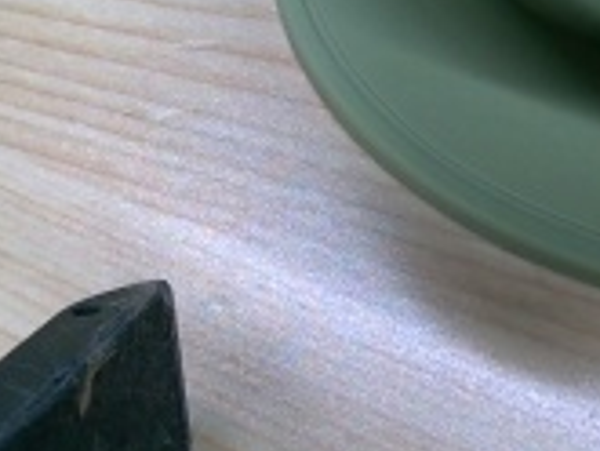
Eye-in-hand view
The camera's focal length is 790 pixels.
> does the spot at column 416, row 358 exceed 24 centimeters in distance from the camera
no
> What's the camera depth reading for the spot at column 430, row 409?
10.0 centimeters
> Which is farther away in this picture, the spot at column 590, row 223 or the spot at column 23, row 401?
the spot at column 590, row 223
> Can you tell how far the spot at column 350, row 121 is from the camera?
12.3 centimeters
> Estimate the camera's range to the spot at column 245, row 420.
10.4 centimeters
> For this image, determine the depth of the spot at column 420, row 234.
11.4 centimeters
